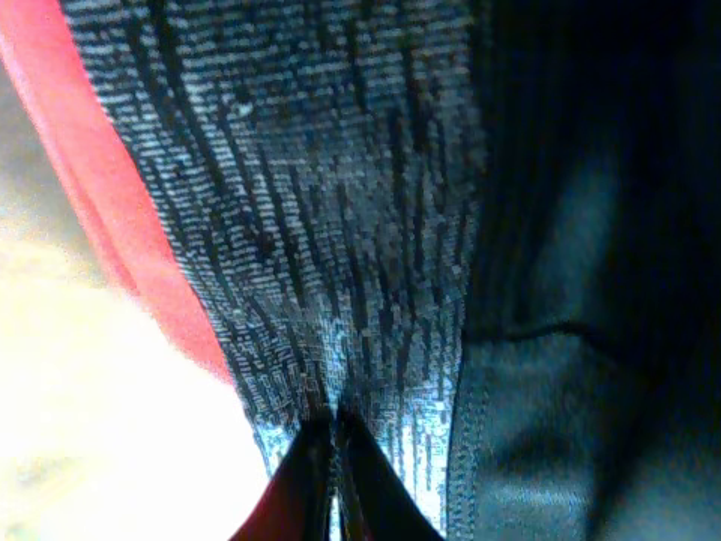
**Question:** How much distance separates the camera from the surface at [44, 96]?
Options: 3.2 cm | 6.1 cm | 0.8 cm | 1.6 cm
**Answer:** 6.1 cm

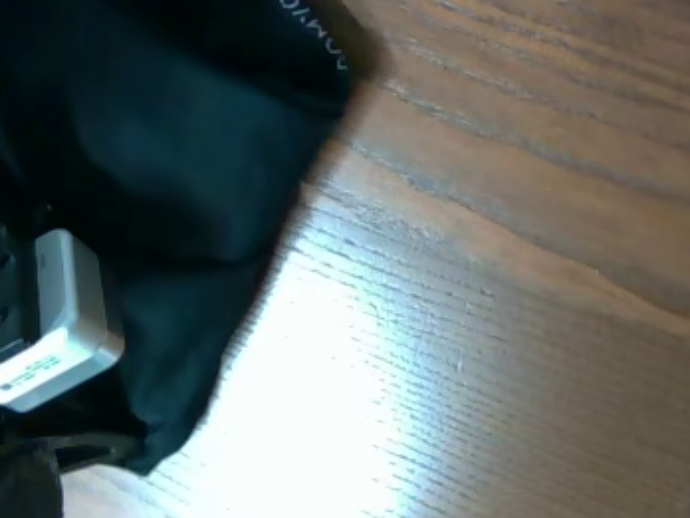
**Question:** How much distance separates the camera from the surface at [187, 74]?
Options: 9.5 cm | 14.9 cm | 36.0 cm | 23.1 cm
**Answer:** 23.1 cm

